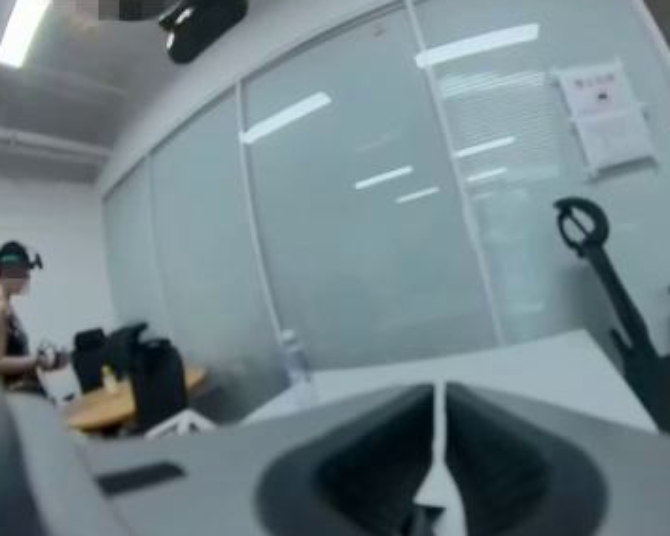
### Which sits in front relative to the camera, the spot at pixel (349,95) or the spot at pixel (462,53)?
The spot at pixel (462,53)

### How much distance separates the camera from the spot at pixel (298,381)?
About 79.7 centimeters

### Does the camera see the spot at pixel (409,29) at a greater distance than the spot at pixel (334,57)? Return a boolean.
False

### What depth would a depth sensor at the camera report for the spot at pixel (407,131)?
About 113.1 centimeters

### how far away is the spot at pixel (354,252) from the camera in this shot
About 130.7 centimeters

### Can you measure the spot at pixel (349,95) to the spot at pixel (462,53)?
About 56.9 centimeters

### How much is the distance from the spot at pixel (354,252) to the spot at pixel (298,381)?
About 66.5 centimeters

